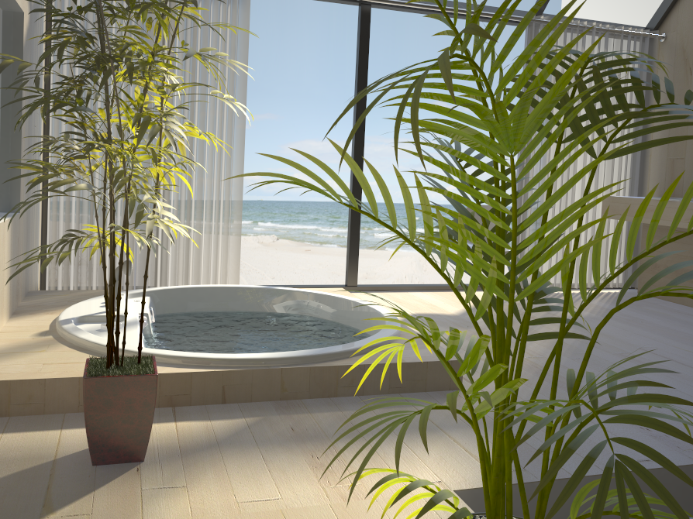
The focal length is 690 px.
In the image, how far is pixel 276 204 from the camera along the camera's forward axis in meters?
15.1

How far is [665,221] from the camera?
4714 mm

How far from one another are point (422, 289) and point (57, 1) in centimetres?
311

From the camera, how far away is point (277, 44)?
48.0 ft

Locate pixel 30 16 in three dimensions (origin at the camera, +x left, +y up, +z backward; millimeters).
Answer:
(1627, 1250, -3457)

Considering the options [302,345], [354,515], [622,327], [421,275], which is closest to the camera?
[354,515]

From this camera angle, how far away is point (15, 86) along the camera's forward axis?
3273 millimetres

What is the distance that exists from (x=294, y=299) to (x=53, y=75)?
2.00m

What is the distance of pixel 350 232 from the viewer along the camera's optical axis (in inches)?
194

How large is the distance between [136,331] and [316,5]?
514 inches

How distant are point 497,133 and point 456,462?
1543 millimetres

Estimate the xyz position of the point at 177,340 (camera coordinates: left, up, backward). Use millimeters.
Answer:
(810, -387, -3334)

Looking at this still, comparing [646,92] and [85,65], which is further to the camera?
[646,92]

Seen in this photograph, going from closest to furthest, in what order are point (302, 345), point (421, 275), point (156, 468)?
1. point (156, 468)
2. point (302, 345)
3. point (421, 275)

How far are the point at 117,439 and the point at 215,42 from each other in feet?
9.96

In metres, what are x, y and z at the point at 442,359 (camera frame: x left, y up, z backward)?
(-0.15, -0.15, -1.07)

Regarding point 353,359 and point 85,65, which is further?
point 353,359

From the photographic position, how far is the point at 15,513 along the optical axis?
67.9 inches

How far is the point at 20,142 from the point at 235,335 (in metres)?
1.41

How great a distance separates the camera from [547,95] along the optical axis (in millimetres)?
991

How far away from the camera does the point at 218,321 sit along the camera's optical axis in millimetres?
3776

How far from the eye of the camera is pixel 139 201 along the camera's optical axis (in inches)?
74.6
